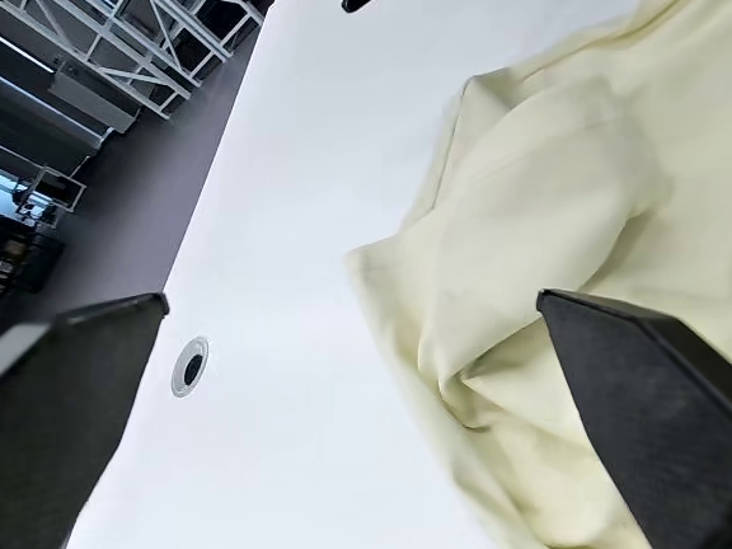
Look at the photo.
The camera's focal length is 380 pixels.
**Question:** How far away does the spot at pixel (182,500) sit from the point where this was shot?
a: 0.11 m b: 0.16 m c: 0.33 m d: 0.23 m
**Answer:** c: 0.33 m

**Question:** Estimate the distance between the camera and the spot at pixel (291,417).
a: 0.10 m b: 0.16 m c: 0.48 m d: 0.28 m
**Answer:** d: 0.28 m

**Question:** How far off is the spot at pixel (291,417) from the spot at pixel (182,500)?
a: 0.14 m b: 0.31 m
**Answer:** a: 0.14 m

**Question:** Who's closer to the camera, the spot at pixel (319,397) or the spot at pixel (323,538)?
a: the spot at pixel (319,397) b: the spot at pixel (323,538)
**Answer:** b: the spot at pixel (323,538)

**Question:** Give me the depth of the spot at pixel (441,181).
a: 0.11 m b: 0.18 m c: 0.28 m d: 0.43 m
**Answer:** c: 0.28 m

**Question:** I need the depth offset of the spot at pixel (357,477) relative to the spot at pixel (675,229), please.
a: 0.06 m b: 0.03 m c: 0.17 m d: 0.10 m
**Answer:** a: 0.06 m

